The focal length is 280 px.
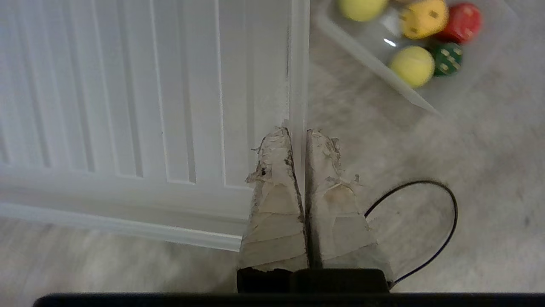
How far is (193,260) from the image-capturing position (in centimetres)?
51.8

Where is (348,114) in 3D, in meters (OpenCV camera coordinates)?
(0.134, -0.071, 0.482)

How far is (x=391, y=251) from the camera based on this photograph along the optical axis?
22.97 inches

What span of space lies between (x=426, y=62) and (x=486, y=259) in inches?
20.49

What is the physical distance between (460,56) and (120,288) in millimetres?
717

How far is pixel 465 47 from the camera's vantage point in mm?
437

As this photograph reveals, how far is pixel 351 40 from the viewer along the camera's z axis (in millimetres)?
425

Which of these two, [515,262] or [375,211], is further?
[515,262]

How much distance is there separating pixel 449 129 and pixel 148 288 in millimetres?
653

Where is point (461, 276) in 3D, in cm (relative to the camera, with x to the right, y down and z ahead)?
(44.8, 28.6, 63.9)

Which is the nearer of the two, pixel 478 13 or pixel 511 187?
pixel 478 13

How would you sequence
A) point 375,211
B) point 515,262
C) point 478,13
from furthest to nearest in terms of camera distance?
point 515,262 > point 375,211 > point 478,13

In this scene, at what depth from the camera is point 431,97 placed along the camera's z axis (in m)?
0.467

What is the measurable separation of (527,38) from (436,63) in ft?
0.703

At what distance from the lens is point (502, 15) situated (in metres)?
0.413

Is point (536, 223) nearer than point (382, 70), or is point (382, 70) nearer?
point (382, 70)

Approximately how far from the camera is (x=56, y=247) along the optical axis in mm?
472

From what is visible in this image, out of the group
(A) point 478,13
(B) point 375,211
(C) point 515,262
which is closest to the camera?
(A) point 478,13

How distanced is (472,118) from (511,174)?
0.585 feet

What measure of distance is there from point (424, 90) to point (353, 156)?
0.169 meters

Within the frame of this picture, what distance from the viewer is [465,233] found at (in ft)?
1.981

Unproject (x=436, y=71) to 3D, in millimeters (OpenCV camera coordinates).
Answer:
(270, -137, 444)

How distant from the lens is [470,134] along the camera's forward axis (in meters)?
0.532
